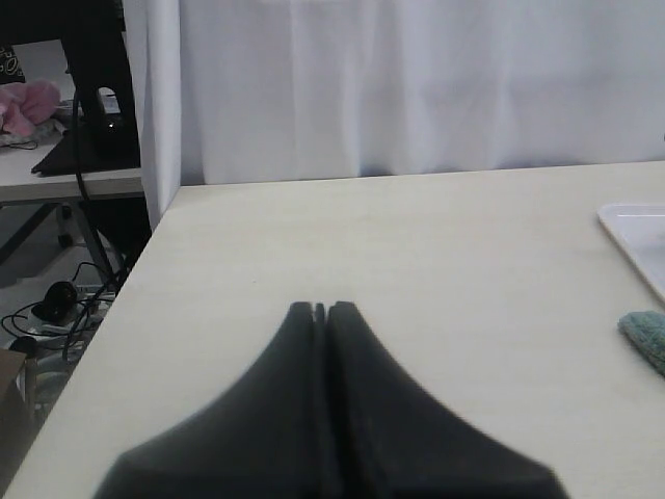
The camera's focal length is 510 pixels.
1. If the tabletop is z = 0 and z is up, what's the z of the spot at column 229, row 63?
Approximately 159mm.
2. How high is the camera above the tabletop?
Approximately 280mm.
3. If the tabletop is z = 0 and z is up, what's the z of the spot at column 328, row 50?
Approximately 168mm.
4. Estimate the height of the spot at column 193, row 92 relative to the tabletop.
Approximately 127mm.
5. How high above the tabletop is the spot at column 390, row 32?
Approximately 182mm.
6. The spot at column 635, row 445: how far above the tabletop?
Approximately 0mm.
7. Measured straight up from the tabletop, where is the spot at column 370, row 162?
Approximately 20mm.
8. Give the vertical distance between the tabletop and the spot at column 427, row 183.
Approximately 0mm.
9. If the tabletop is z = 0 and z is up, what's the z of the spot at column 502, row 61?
Approximately 140mm.
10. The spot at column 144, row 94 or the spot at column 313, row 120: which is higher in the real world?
The spot at column 144, row 94.
